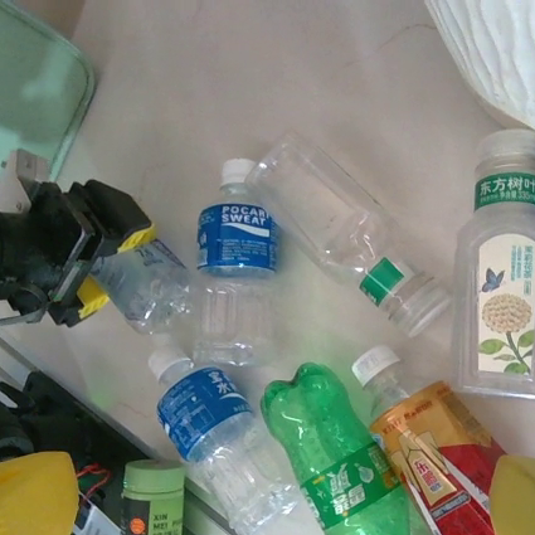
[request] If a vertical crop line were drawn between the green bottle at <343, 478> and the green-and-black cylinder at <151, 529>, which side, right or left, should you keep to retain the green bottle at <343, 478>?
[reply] right
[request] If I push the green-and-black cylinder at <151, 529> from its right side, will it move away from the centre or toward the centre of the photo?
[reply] away from the centre
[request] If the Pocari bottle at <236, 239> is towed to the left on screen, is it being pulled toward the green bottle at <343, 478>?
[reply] no
